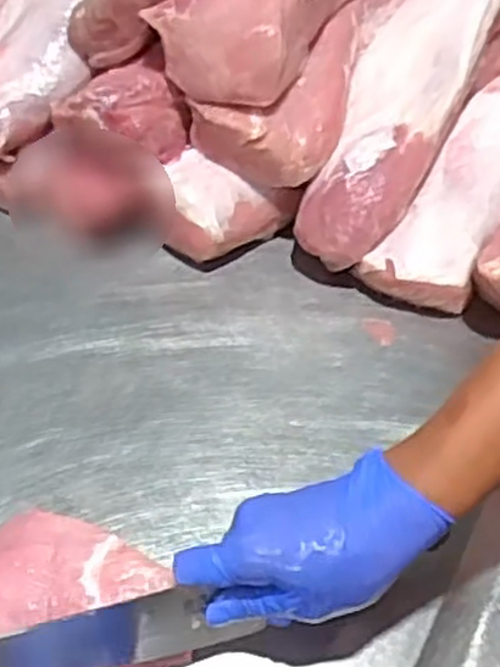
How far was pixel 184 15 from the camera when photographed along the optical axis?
0.698 meters

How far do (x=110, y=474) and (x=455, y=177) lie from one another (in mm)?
403

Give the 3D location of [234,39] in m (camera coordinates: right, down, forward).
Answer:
(-0.016, -0.238, 0.691)

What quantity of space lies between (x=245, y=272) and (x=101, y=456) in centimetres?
23.3

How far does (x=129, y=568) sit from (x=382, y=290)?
341 mm

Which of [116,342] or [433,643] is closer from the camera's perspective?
[433,643]

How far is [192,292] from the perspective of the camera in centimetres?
72.5

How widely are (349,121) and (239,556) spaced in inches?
16.83

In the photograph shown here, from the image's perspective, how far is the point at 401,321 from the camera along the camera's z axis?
0.707 metres

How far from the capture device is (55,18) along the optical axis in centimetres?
76.1

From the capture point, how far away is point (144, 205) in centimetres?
72.9

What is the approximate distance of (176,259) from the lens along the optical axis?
2.439 ft

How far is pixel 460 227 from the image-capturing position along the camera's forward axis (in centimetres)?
71.3

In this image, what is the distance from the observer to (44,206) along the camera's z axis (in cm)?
75.8

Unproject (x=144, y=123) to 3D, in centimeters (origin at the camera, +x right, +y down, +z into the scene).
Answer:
(-9.3, -17.8, 70.6)

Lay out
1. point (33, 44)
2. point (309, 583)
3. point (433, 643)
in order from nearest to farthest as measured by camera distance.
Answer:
point (309, 583)
point (433, 643)
point (33, 44)

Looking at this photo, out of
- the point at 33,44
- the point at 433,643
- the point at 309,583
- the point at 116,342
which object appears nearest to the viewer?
the point at 309,583

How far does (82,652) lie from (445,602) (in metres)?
0.234

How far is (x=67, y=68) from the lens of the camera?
756mm

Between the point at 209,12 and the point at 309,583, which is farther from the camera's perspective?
the point at 209,12

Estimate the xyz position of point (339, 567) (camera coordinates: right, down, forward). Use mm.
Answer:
(47, 125, 430)

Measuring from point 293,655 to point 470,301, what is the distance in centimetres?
33.3
